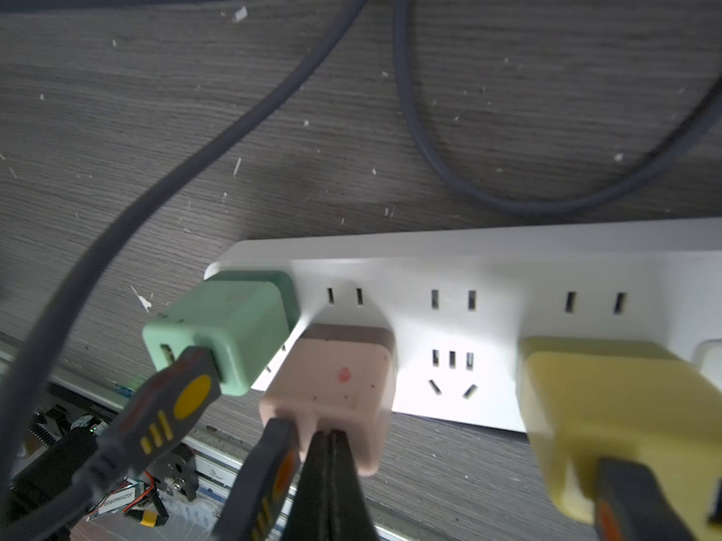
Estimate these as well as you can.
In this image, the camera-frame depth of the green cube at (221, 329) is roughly 0.101 m.
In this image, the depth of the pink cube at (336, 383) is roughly 0.106 m.
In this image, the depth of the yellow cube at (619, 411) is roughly 0.086 m.
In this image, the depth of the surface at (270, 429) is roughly 0.096 m.
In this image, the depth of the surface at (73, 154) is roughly 0.164 m.
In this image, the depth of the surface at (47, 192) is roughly 0.182 m.
